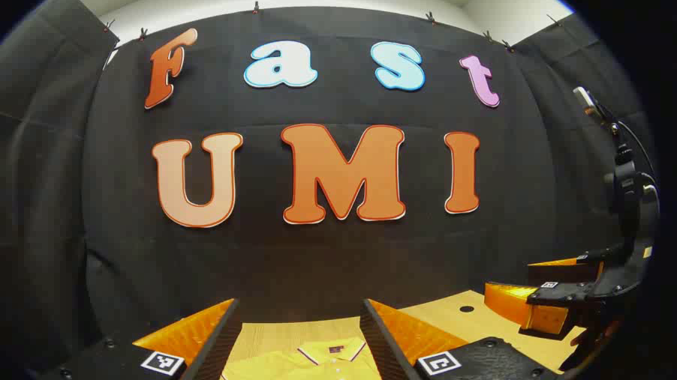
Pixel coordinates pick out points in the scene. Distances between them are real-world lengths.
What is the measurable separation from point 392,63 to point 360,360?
3.425 ft

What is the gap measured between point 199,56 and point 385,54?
2.213 feet

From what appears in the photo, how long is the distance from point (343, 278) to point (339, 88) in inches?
27.04

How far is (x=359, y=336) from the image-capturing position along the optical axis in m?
0.57

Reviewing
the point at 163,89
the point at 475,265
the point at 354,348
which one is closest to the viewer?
the point at 354,348

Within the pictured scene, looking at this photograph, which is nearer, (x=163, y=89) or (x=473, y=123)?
(x=163, y=89)

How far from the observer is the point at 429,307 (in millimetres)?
728

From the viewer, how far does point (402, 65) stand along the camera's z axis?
0.76 meters

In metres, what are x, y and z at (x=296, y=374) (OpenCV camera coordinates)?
(-0.071, 0.476, 0.386)

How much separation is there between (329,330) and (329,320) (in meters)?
0.07

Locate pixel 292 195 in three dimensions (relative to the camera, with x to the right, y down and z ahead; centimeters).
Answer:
(-13.2, 1.7, 67.8)

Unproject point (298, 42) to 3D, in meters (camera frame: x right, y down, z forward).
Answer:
(-0.115, -0.602, 0.697)

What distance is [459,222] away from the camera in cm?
78.4

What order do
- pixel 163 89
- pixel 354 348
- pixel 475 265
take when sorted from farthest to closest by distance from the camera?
pixel 475 265, pixel 163 89, pixel 354 348

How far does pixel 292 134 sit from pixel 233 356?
73.5 cm

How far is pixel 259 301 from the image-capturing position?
2.168 feet

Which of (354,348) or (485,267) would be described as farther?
(485,267)

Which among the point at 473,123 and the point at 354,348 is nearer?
the point at 354,348

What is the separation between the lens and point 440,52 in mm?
820

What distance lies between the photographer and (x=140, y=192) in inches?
22.53

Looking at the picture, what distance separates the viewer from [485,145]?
0.82 metres

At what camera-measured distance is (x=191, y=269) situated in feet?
2.03

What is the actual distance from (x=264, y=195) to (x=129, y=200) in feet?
1.51
